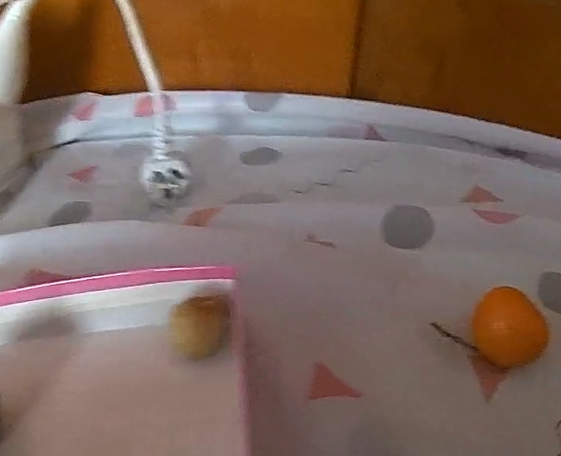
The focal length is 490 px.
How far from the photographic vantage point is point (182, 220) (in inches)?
11.47

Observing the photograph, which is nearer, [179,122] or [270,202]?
[270,202]

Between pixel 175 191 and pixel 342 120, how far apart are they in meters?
0.147

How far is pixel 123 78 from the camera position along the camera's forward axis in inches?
16.35

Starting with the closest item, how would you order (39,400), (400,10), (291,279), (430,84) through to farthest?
(39,400)
(291,279)
(400,10)
(430,84)

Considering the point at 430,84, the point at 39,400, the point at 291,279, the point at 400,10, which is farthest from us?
the point at 430,84

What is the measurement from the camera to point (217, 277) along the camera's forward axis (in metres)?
0.210

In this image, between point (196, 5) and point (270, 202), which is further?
point (196, 5)

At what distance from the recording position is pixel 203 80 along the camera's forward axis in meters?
0.413

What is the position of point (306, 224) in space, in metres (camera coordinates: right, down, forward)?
(0.015, -0.002, 0.281)

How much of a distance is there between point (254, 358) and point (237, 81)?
27.5 cm

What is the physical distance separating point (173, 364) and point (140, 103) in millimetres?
255

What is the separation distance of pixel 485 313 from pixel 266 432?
0.372 feet

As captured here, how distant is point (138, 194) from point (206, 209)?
0.062 meters

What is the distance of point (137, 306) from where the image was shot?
218mm

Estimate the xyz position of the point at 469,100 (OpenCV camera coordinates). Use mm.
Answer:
(154, -118, 393)

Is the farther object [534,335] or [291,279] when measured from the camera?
[291,279]

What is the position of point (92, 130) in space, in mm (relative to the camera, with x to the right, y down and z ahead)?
(-163, -92, 396)

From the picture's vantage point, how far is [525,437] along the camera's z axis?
0.177 meters

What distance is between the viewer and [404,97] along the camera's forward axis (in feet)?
1.323

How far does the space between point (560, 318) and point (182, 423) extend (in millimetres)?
208

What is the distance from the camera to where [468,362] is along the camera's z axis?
0.212 m

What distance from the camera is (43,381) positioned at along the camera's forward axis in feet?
0.660
